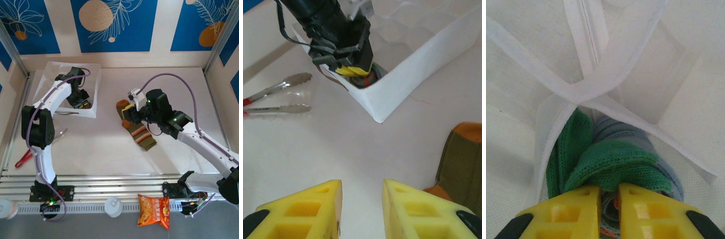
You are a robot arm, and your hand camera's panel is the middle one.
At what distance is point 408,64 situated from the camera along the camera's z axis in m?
0.348

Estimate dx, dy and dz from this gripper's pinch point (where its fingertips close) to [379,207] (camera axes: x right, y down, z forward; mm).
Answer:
(28, 111, 229)

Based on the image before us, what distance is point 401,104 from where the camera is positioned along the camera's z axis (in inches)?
16.60

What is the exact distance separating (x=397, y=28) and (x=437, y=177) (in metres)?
0.325

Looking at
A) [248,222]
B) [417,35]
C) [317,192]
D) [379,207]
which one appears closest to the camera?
[248,222]

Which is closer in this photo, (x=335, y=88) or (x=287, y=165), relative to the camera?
(x=287, y=165)

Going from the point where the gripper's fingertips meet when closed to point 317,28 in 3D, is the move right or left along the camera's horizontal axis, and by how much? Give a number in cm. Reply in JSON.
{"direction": "left", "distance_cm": 5.8}

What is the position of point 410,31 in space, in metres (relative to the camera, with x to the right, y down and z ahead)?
(0.101, -0.186, 0.416)

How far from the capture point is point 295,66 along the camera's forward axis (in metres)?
0.579

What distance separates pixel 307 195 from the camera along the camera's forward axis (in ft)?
0.242

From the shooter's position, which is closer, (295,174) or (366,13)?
(366,13)

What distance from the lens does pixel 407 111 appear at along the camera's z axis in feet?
1.340

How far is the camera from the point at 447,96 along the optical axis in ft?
1.336

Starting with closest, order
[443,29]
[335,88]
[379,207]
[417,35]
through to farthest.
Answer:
[379,207]
[443,29]
[417,35]
[335,88]

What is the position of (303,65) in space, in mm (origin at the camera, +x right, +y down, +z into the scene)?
(-174, -159, 571)

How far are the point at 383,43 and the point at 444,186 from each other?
30.3 centimetres

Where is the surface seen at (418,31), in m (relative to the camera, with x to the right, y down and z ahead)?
(0.117, -0.182, 0.408)

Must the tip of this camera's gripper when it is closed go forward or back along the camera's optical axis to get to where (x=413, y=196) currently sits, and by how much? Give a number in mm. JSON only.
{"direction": "back", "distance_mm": 21}

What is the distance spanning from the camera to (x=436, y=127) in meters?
0.376

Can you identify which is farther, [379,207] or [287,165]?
[287,165]

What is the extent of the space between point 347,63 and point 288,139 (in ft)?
0.801

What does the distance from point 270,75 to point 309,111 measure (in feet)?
0.714

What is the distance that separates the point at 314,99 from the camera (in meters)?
0.486

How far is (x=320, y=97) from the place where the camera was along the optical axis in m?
0.486

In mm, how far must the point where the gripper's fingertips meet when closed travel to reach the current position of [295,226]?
40

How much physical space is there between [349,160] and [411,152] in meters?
0.119

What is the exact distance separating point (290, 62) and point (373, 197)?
0.468 m
